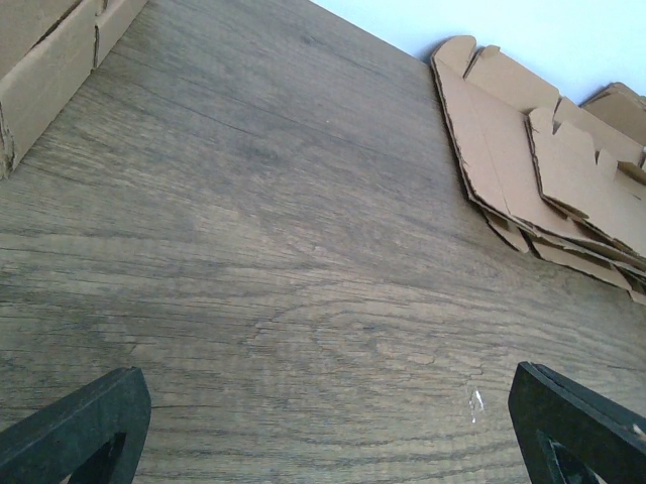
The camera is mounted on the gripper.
Input: How far is the surface at (392, 149) from where the picture was taken?
Output: approx. 14.8in
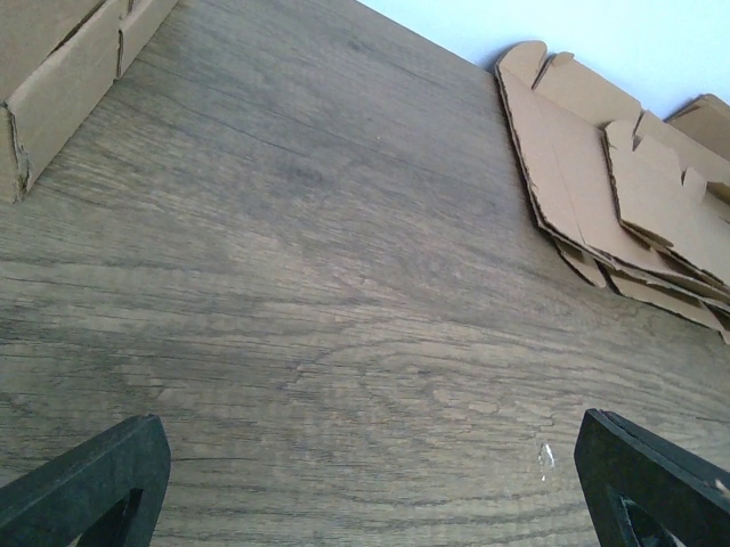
Input: How far is the surface at (175, 226) from where the picture was taken?
Output: approx. 8.7in
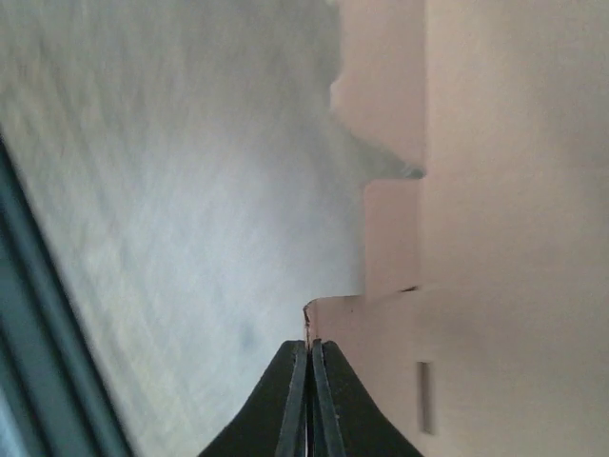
Input: How far is the surface at (403, 392) from where the picture was taken?
Output: approx. 5.8in
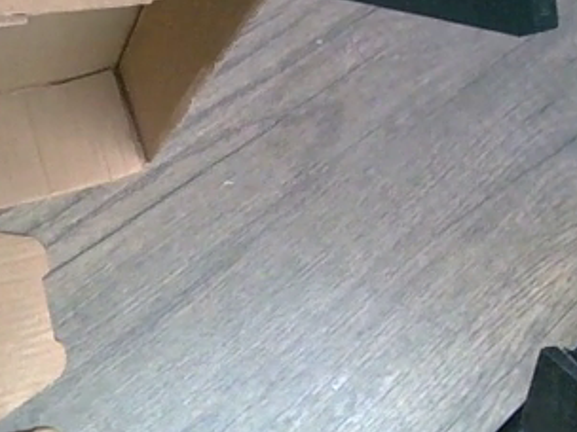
Input: How far is the surface at (335, 232) from where the picture was taken?
Output: approx. 14.3in
